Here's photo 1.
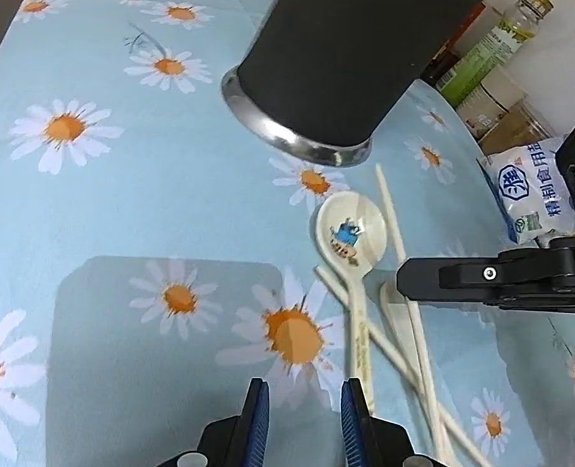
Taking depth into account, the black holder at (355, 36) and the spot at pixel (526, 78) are 36.1 centimetres apart.
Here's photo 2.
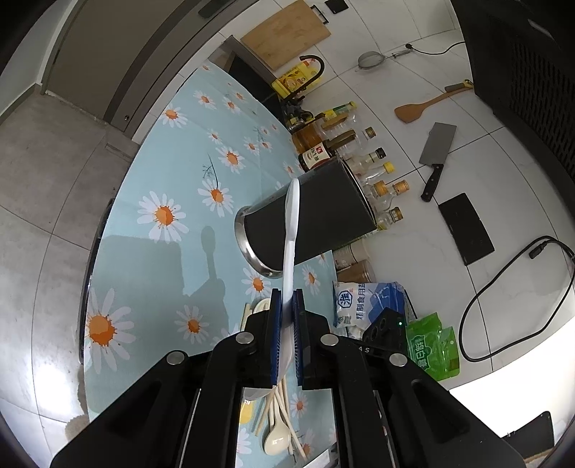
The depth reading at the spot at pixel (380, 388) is 6.2 centimetres.
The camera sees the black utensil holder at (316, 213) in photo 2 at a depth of 24.9 centimetres.
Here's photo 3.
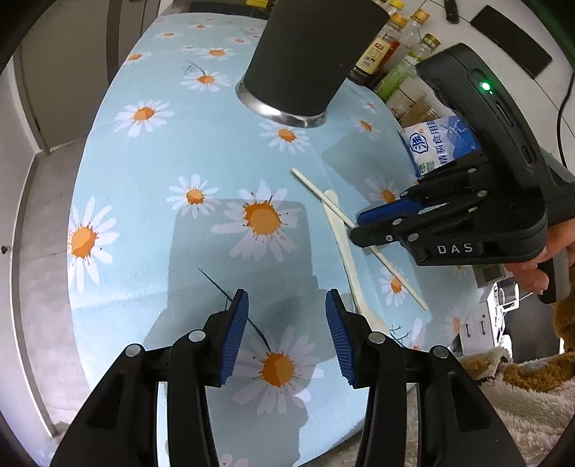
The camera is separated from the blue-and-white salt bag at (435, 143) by 28.7 centimetres.
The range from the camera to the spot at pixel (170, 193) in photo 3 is 14.1 centimetres.
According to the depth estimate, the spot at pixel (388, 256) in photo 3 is 19.8 centimetres from the camera.
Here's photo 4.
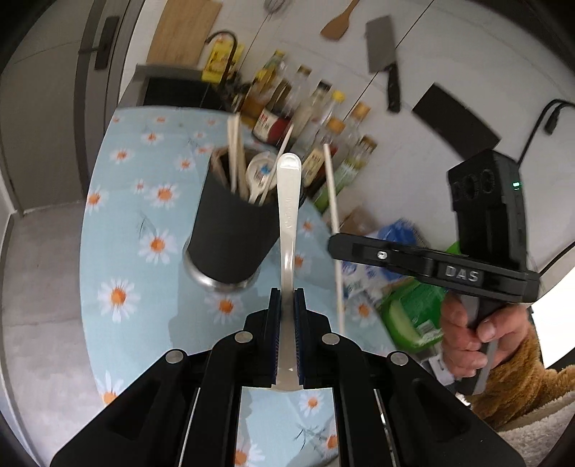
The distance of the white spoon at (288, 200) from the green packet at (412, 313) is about 35.5 centimetres.
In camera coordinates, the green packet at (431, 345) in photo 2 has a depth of 35.8 centimetres.
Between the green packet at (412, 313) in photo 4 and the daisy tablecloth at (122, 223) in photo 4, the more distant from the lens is the green packet.
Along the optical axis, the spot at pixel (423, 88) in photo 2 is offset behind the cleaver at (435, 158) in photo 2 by 9.9 centimetres.
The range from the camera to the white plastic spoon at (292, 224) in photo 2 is 12.0 centimetres.
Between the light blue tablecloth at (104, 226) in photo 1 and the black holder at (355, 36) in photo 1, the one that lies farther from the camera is the black holder.
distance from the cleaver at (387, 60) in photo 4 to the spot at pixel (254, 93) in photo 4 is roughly 40.8 centimetres
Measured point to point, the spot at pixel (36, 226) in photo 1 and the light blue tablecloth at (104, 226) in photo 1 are 3.2 centimetres apart.
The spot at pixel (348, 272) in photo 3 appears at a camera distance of 17.1 centimetres.
